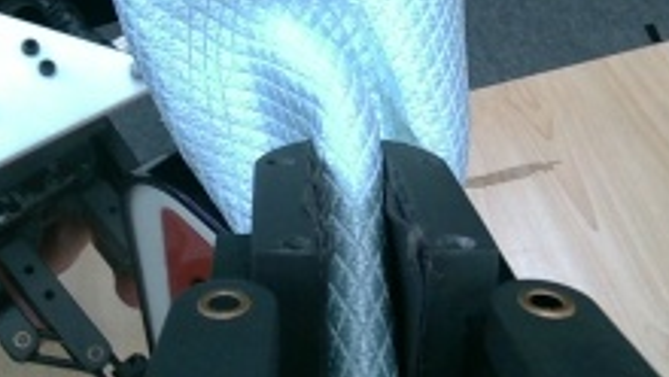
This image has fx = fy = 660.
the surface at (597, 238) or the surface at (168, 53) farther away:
The surface at (597, 238).
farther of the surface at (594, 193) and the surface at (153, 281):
The surface at (594, 193).
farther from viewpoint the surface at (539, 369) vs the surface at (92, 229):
The surface at (92, 229).
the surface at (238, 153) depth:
111 mm.
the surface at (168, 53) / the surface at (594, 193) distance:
379 mm.
